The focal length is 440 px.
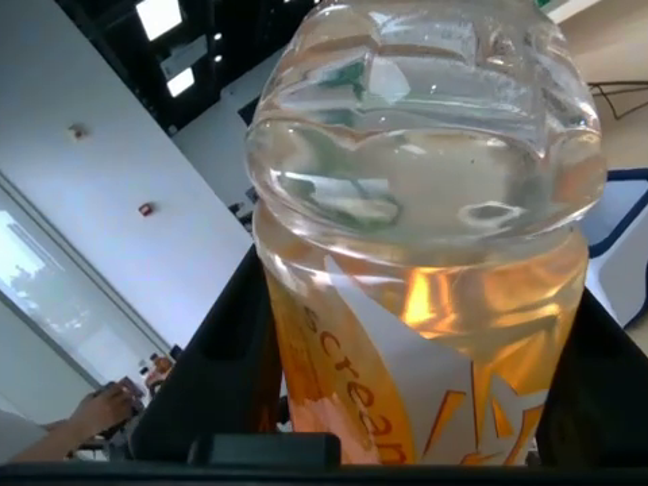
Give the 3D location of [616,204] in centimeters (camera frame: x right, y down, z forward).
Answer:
(21.3, -2.8, 30.3)

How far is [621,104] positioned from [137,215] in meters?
2.50

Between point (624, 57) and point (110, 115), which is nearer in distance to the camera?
point (624, 57)

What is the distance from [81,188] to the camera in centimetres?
254.0

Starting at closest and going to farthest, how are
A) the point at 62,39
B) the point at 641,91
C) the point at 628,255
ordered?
the point at 628,255
the point at 641,91
the point at 62,39

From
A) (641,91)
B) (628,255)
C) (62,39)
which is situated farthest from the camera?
(62,39)

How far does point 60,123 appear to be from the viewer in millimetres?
2486

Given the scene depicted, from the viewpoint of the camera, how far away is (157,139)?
258.7 cm

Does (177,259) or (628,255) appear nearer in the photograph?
(628,255)

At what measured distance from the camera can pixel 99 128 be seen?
2.52 m

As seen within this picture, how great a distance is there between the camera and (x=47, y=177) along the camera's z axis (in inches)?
98.56

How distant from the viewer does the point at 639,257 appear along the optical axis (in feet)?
0.90

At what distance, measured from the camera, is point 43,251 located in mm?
2595

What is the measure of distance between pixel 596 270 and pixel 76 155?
9.009 ft

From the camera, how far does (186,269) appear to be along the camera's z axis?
2710 millimetres

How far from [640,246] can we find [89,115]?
9.051 feet

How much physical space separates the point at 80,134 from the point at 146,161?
1.148 ft

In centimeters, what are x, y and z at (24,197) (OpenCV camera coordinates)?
(-159.7, -24.4, 251.8)

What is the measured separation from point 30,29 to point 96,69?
0.35m

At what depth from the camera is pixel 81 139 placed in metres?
2.50

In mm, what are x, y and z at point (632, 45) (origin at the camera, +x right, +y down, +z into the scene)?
(443, -285, 593)

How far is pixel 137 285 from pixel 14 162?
89.0 cm
